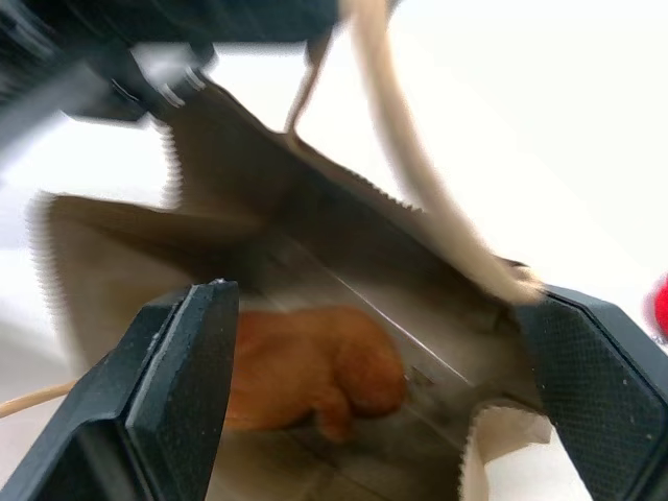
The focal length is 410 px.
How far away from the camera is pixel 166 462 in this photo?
2.29 inches

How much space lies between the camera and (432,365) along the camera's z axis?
0.214 m

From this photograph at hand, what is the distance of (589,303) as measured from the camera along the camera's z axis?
0.246ft

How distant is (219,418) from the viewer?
0.081 m

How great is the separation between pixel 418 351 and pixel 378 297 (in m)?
0.035

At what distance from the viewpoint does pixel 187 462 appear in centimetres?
6.4

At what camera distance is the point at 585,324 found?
0.071m

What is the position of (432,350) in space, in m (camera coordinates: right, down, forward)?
(0.055, 0.053, 0.217)

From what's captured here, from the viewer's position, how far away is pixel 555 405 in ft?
0.264

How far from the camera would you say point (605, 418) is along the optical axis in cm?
6.7

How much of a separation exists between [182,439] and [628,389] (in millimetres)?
68

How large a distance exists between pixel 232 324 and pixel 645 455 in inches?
2.98

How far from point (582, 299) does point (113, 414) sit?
0.265ft

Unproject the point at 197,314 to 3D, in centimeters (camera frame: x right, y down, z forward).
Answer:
(-2.3, 1.1, 7.1)

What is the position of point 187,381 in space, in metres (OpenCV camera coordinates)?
(-0.022, 0.021, 0.064)

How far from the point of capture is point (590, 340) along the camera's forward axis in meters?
0.070
